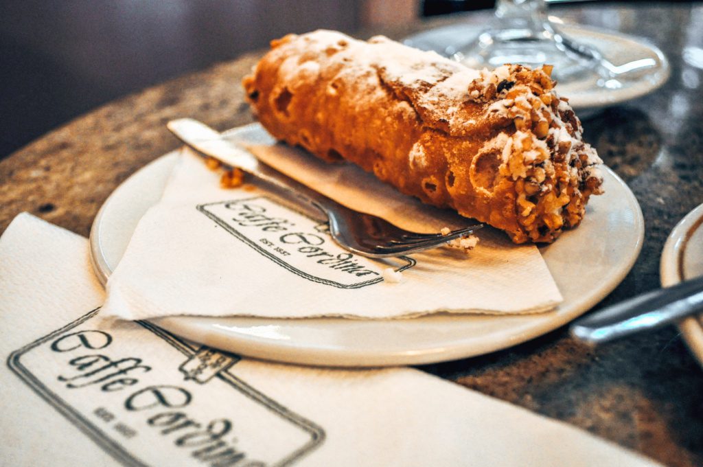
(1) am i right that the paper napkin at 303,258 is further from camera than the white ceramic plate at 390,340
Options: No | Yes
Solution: Yes
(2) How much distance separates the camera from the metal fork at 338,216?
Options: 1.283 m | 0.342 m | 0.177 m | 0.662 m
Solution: 0.342 m
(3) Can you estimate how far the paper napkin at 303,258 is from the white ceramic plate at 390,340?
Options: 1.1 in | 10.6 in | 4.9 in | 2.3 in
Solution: 2.3 in
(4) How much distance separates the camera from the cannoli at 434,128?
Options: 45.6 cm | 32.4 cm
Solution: 32.4 cm
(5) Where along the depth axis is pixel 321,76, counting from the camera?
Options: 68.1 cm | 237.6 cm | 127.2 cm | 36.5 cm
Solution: 36.5 cm
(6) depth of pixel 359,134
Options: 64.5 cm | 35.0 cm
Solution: 35.0 cm
